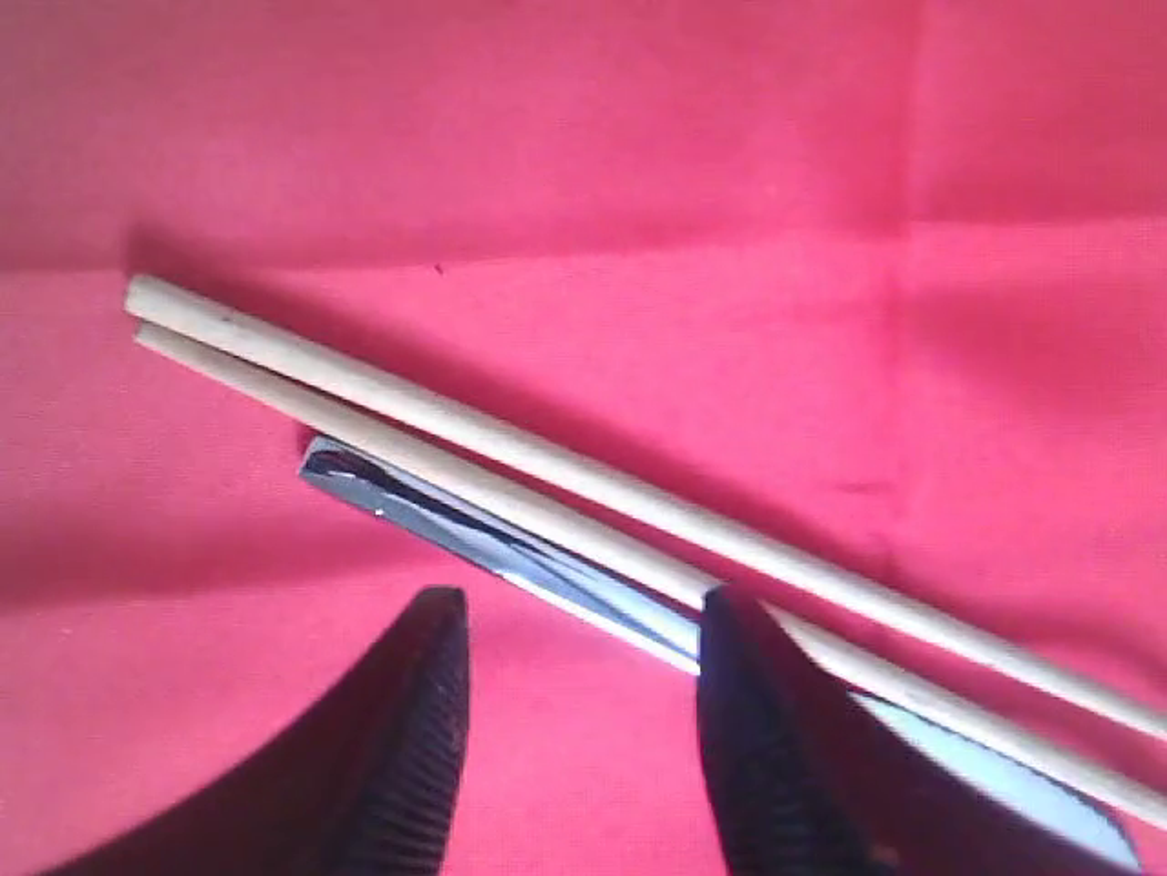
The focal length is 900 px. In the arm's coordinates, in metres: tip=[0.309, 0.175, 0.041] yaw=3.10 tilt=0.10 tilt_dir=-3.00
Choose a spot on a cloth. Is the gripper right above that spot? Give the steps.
Cloth: pixel (815, 265)
Where the gripper would land: (559, 495)
Offset right in the picture ≈ 0.045 m
Offset up in the picture ≈ 0.042 m
Picture right, in the arm's axes = (cos(yaw), sin(yaw)) = (cos(3.10), sin(3.10)) = (-0.999, 0.042)
Picture up, in the arm's axes = (-sin(yaw), cos(yaw)) = (-0.042, -0.999)
Move = offset right * picture right + offset up * picture up = 0.045 * (-0.999, 0.042) + 0.042 * (-0.042, -0.999) = (-0.047, -0.040) m
Goal = tip + move = (0.309, 0.175) + (-0.047, -0.040) = (0.262, 0.135) m
Distance to move = sqrt((-0.047)^2 + (-0.040)^2) = 0.062 m
Lined up (within 0.02 m)? 0.062 >= 0.02, so no
